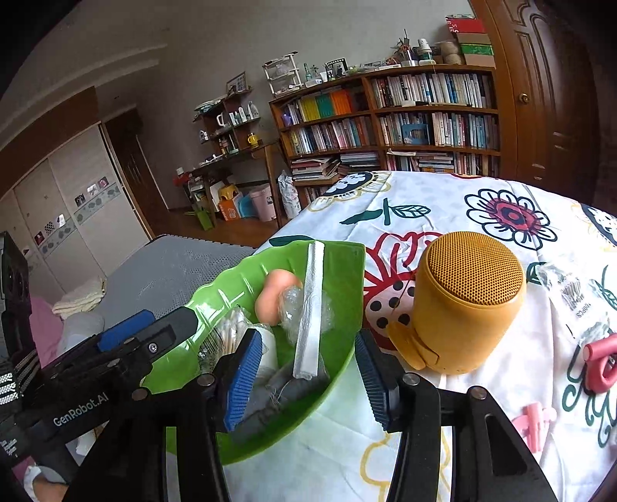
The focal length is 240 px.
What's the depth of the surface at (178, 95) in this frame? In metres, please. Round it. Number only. 2.15
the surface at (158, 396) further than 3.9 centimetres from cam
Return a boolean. true
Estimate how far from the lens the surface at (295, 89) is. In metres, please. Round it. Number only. 1.37
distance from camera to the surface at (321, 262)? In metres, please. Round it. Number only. 0.21
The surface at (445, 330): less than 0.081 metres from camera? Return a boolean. false
